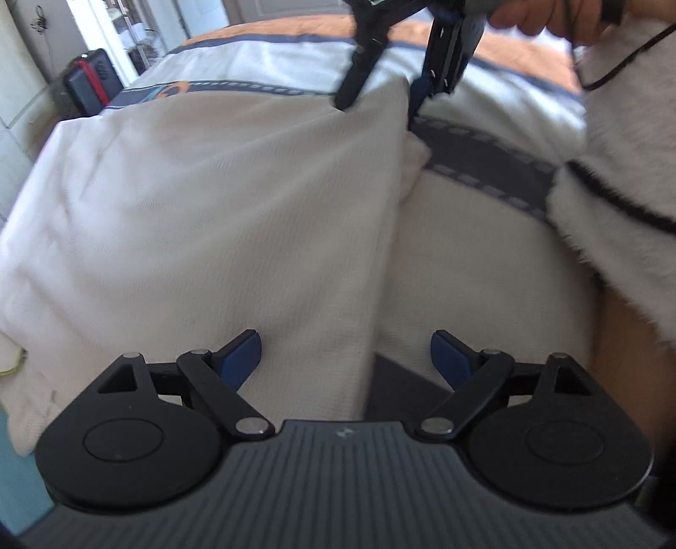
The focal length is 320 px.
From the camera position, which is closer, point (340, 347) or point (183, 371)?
point (183, 371)

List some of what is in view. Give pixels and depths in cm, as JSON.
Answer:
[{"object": "cream garment", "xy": [220, 203], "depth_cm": 17.8}]

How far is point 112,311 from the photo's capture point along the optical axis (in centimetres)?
15.2

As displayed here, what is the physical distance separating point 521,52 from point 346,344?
43.3 centimetres

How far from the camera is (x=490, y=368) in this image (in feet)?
0.268

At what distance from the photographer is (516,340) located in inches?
5.13

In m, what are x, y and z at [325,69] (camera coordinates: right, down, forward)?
(-0.020, -0.190, 0.258)

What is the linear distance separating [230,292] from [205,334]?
2.5 cm

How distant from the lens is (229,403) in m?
0.068

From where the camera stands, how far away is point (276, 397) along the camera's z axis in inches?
5.02

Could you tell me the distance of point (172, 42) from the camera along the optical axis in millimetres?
1795

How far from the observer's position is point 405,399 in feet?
0.418

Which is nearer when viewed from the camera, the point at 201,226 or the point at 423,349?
the point at 423,349

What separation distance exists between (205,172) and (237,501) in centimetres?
19.8

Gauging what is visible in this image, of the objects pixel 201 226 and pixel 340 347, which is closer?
pixel 340 347

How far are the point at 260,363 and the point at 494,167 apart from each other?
18.0 centimetres

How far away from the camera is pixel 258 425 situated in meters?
0.061

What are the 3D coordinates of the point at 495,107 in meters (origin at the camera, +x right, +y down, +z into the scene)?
(0.123, -0.134, 0.216)
